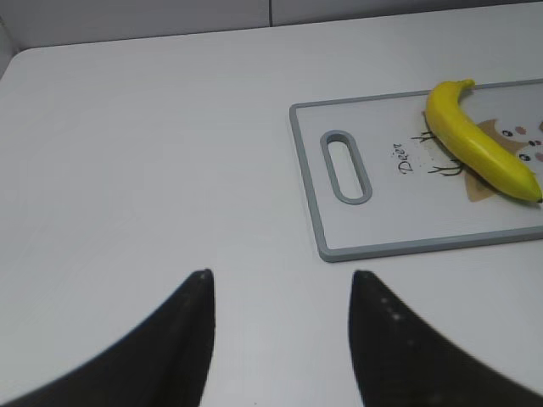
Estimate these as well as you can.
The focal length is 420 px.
the board at (339, 246) separation from fingertips (m)	0.271
